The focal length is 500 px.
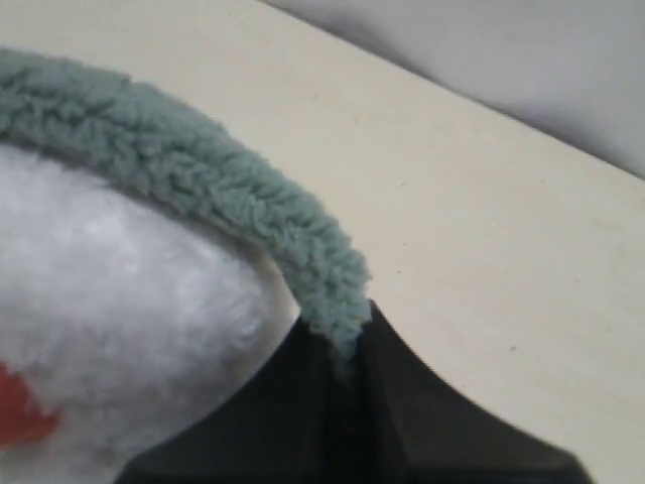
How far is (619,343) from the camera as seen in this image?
1.113 feet

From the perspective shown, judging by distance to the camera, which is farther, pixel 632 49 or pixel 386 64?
pixel 386 64

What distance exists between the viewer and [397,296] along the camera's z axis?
30.8 cm

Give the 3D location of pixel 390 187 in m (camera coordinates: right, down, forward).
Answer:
(0.046, -0.023, 0.330)

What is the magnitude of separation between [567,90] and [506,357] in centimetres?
18.5

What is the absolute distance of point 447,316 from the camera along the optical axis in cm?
31.3

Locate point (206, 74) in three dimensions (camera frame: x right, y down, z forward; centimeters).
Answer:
(-7.3, -9.4, 31.8)

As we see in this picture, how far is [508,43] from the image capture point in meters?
0.32

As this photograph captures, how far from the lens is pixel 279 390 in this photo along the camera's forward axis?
76mm

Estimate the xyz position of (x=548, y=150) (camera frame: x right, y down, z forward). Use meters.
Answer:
(0.170, -0.053, 0.375)

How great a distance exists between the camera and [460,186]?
345mm

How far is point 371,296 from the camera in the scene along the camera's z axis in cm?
30.2

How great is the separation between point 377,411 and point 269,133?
0.862 ft

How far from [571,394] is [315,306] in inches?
11.11

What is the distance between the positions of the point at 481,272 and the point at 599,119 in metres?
0.15

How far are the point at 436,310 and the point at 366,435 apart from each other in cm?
23.6

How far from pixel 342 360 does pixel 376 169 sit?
0.795ft

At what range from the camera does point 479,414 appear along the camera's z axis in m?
0.07

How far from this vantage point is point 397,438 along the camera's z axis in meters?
0.06

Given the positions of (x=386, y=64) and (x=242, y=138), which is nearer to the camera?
(x=242, y=138)
